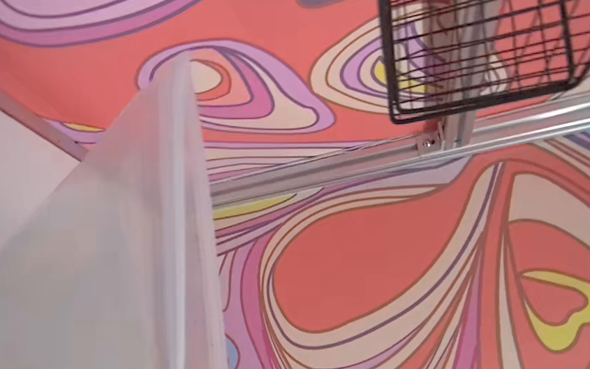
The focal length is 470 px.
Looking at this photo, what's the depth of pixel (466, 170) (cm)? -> 73.8 centimeters
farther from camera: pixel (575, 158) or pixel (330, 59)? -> Pixel (575, 158)
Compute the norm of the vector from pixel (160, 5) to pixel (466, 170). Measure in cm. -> 47.4 centimeters
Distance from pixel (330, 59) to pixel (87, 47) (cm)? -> 26.6 centimeters
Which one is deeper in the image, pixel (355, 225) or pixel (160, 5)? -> Pixel (355, 225)
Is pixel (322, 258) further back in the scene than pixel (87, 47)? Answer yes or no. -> Yes
